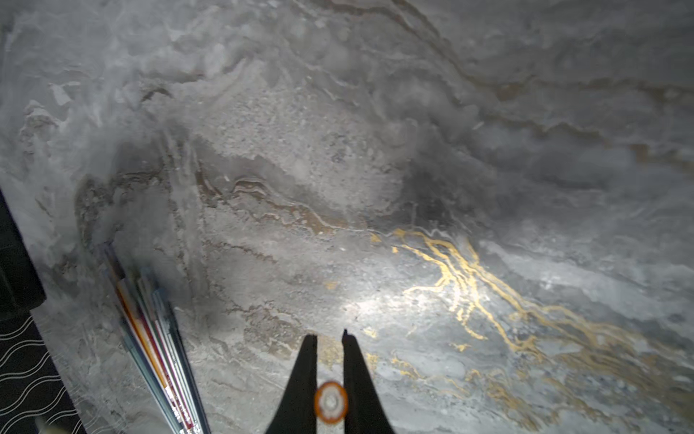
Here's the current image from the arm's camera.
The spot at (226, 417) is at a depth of 25.8 cm.
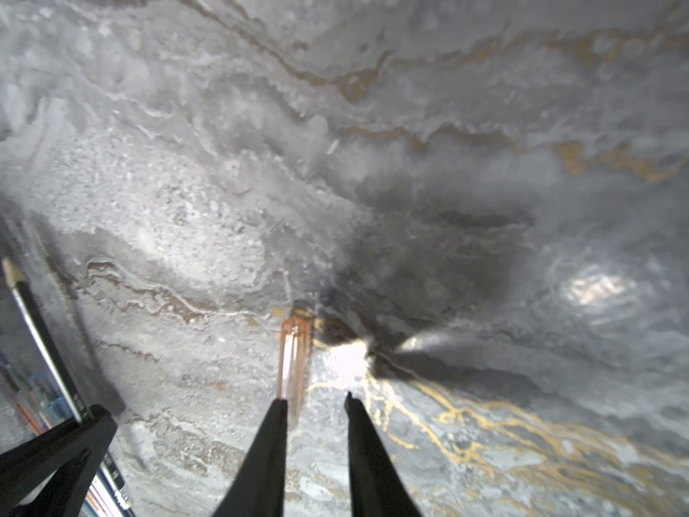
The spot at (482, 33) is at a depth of 6.4 cm.
